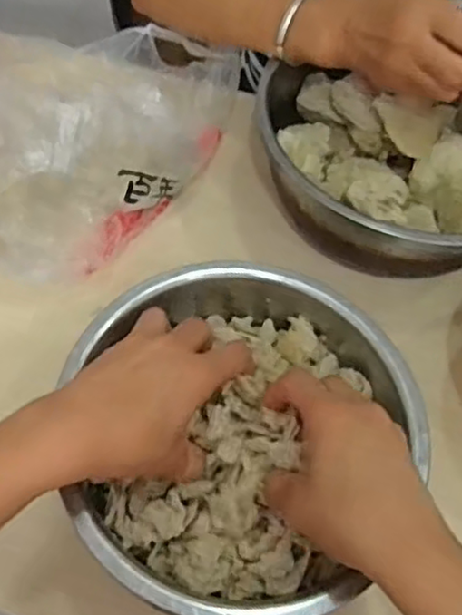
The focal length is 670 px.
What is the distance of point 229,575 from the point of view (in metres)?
0.400

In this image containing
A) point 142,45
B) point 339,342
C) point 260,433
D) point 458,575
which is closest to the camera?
point 458,575

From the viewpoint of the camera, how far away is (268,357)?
47.6cm

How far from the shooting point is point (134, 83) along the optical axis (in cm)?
63.9

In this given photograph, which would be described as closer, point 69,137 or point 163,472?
point 163,472

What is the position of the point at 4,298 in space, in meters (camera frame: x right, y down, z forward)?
(-0.186, -0.007, 0.536)

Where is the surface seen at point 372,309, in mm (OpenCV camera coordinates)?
(122, 2, 583)

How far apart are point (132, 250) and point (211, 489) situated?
250mm

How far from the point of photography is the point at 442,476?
1.766 feet

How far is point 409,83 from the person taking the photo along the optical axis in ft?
1.685

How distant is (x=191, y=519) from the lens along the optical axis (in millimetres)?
404

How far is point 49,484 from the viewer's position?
0.337 m

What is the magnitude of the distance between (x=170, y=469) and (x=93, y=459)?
0.185ft

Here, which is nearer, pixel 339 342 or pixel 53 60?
pixel 339 342

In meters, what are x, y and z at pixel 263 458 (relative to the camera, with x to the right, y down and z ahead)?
(0.019, 0.091, 0.408)

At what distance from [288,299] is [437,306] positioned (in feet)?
0.526

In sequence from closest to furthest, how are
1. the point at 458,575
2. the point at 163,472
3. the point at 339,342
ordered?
the point at 458,575, the point at 163,472, the point at 339,342

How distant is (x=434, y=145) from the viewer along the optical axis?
0.568 meters

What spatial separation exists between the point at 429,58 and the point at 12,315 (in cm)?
37.7

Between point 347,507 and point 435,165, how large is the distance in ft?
1.077

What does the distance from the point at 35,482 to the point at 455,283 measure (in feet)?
1.361

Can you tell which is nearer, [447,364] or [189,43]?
[447,364]

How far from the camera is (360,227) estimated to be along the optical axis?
1.700 feet
